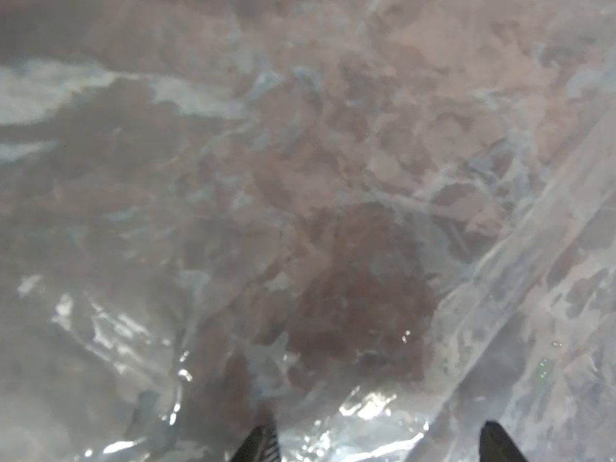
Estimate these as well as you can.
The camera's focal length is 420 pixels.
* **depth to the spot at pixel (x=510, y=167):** 9.5 cm
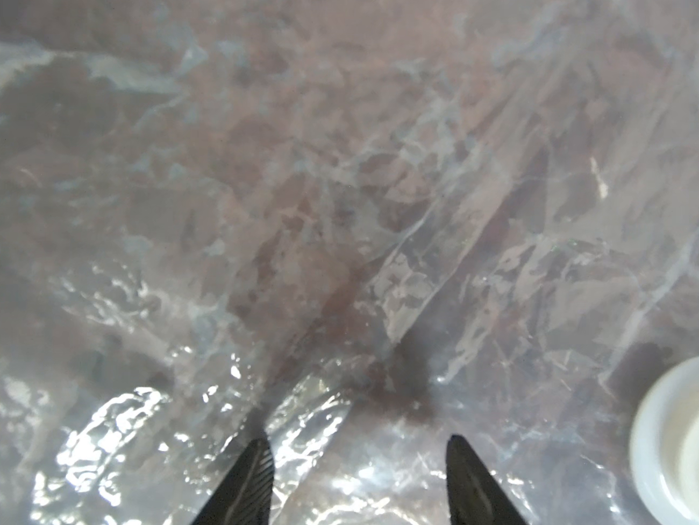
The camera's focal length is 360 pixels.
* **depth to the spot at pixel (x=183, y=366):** 9.3 cm
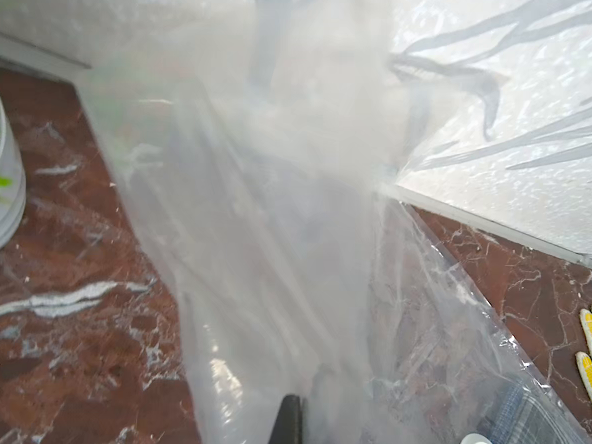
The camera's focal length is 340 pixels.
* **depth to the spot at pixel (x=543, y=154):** 40.0 cm
